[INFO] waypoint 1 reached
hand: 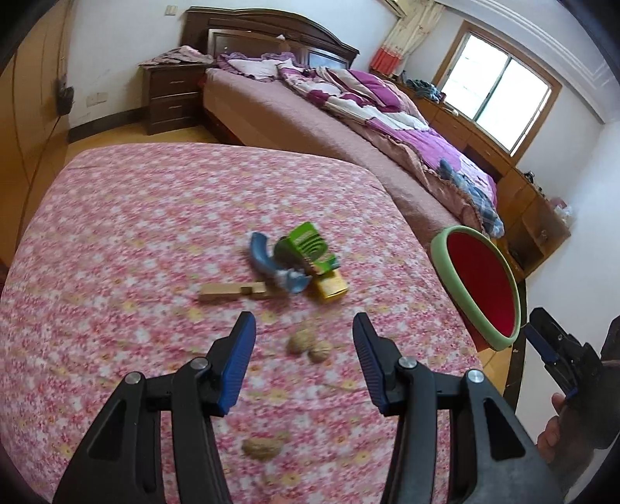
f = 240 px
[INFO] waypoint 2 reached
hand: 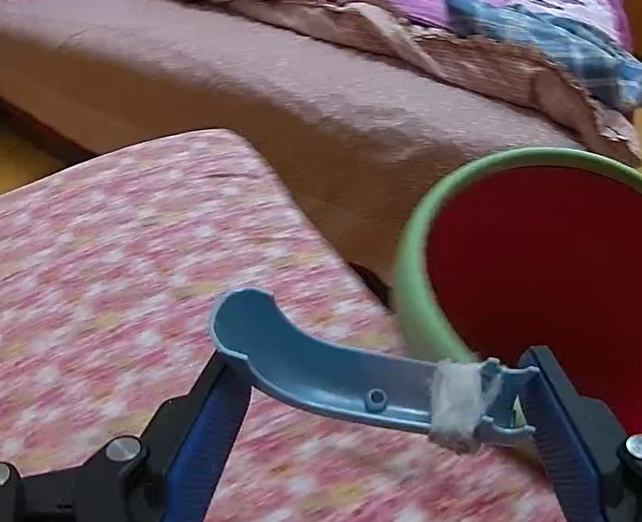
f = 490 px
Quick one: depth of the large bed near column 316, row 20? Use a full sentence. Seen from the camera, the large bed near column 316, row 20 lies at a depth of 80.7 centimeters.
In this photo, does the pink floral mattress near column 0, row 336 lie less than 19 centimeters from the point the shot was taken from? Nope.
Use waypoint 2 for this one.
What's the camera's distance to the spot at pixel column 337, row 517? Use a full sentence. Relative to the camera, the spot at pixel column 337, row 517 sits at a depth of 18.2 centimeters.
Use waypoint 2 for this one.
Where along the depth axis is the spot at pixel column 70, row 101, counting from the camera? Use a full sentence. The camera depth at the spot at pixel column 70, row 101 is 101.6 centimeters.
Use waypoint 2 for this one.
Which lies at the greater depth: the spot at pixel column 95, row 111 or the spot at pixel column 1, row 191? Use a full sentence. Of the spot at pixel column 95, row 111 and the spot at pixel column 1, row 191, the one sitting further away is the spot at pixel column 1, row 191.
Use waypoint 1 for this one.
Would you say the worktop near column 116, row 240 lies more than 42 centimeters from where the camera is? Nope.
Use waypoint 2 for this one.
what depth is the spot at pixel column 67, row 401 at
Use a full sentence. The spot at pixel column 67, row 401 appears at a camera distance of 21.4 centimeters.
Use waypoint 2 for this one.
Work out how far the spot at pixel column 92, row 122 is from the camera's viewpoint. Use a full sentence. The picture puts the spot at pixel column 92, row 122 at a depth of 100.8 centimeters.
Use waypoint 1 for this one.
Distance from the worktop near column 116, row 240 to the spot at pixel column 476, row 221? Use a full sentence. The distance from the spot at pixel column 476, row 221 to the worktop near column 116, row 240 is 88.9 centimeters.
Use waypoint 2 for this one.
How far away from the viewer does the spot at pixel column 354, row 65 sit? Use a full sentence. From where the picture was taken, the spot at pixel column 354, row 65 is about 74.4 centimeters away.
